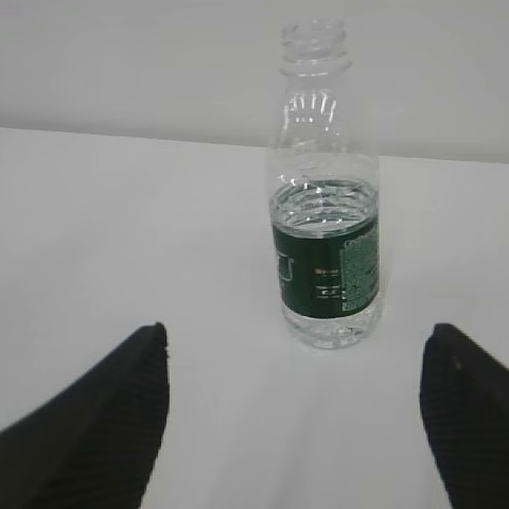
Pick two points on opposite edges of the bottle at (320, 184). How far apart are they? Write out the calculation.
True size ≈ 5.7 cm
Edge pixels: (268, 187), (377, 181)
Size in the image = √((377 − 268)² + (187 − 181)²) = 109 px
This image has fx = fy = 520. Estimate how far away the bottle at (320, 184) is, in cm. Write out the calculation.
Depth = focal length × true size / size in the image = 520 × 5.7 / 109 = 27.2 cm
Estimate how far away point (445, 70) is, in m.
0.464
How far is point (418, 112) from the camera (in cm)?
49.5
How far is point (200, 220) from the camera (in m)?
0.436
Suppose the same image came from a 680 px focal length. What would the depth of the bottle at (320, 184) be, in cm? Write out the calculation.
Depth = focal length × true size / size in the image = 680 × 5.7 / 109 = 35.6 cm
